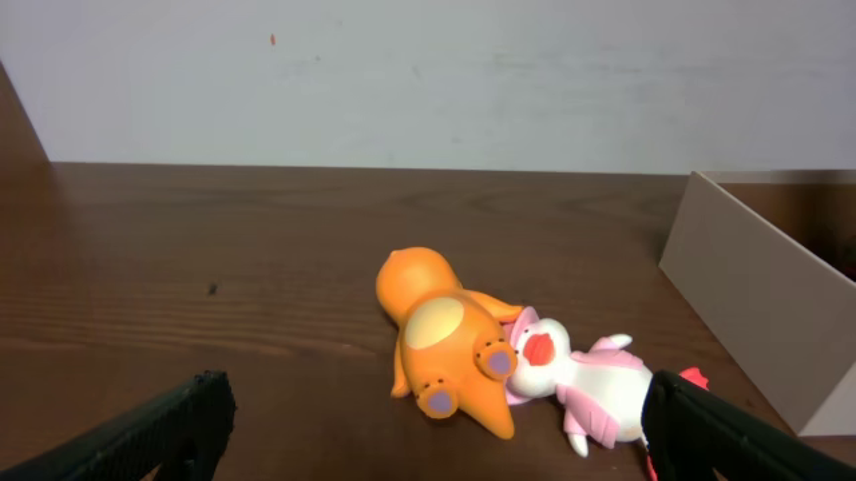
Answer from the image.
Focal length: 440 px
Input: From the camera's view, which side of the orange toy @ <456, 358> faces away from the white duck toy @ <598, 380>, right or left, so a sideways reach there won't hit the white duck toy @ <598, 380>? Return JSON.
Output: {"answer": "left"}
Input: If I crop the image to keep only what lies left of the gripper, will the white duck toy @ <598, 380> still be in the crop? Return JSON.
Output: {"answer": "no"}
